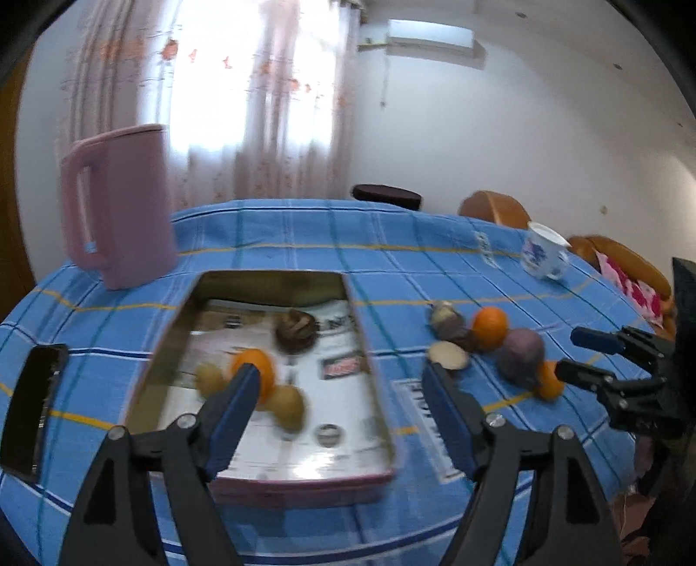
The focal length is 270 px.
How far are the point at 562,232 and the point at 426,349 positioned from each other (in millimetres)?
2897

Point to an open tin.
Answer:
(370,376)

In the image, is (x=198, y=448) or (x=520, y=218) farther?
(x=520, y=218)

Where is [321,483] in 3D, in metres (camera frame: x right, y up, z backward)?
(-0.008, -0.080, -0.095)

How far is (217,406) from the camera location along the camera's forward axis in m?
0.077

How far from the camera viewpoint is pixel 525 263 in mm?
467

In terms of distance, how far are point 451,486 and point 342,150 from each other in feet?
8.362

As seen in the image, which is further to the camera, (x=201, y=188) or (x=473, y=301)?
(x=201, y=188)

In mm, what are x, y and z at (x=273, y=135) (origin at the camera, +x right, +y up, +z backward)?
(-385, 943, -1302)

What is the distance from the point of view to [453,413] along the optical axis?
0.077m

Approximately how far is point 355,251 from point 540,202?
262.7cm

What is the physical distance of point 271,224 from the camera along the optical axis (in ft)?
1.370

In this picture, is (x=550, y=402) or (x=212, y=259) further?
(x=212, y=259)

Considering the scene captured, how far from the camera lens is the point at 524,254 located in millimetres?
469

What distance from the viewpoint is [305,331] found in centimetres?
22.1

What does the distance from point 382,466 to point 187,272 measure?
33.3 centimetres

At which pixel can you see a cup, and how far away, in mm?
[544,255], 418 mm

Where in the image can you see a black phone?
(37, 405)

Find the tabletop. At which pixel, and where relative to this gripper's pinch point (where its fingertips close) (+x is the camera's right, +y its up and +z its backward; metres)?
(305, 235), offset (-0.057, 0.136, -0.293)

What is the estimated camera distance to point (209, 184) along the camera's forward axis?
3.446 feet

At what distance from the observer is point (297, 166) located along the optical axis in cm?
168.3

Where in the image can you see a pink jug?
(118, 205)
